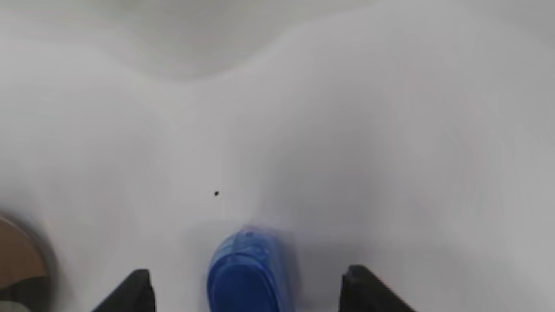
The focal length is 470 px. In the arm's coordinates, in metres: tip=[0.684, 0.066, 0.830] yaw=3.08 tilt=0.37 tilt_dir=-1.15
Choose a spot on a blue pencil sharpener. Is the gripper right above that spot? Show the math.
Blue pencil sharpener: at (253, 299)
Going straight down, the gripper lands at: (244, 280)
Error right in the picture: about 0.002 m
Error up in the picture: about -0.006 m
Picture right, in the arm's axes = (cos(yaw), sin(yaw)) = (cos(3.08), sin(3.08)) = (-0.998, 0.062)
Picture up, in the arm's axes = (-sin(yaw), cos(yaw)) = (-0.062, -0.998)
Move = error right * picture right + error up * picture up = 0.002 * (-0.998, 0.062) + (-0.006) * (-0.062, -0.998) = (-0.002, 0.006) m
New position = tip + move = (0.684, 0.066) + (-0.002, 0.006) = (0.682, 0.072) m
Distance to move = sqrt((-0.002)^2 + 0.006^2) = 0.006 m
Lined up (within 0.02 m)? 0.006 < 0.02, so yes
